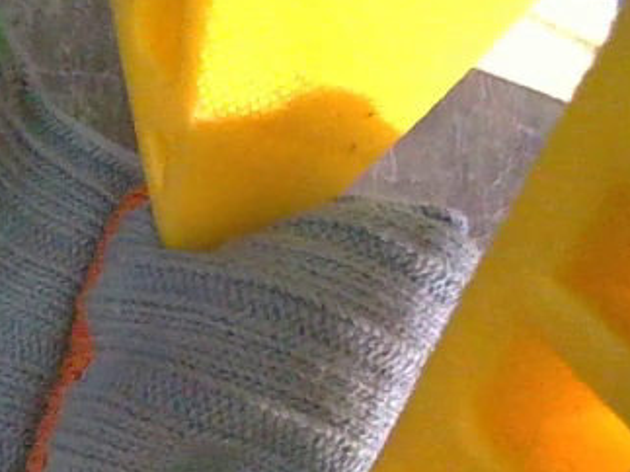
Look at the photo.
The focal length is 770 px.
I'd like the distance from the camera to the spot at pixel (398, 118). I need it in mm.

About 93 millimeters.

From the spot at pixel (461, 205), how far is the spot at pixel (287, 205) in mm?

About 68 millimeters.

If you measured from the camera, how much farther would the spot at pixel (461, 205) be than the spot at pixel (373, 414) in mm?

About 71 millimeters.

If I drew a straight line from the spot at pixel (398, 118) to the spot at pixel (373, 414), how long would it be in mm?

About 35 millimeters.

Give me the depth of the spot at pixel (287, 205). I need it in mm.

About 93 millimeters.

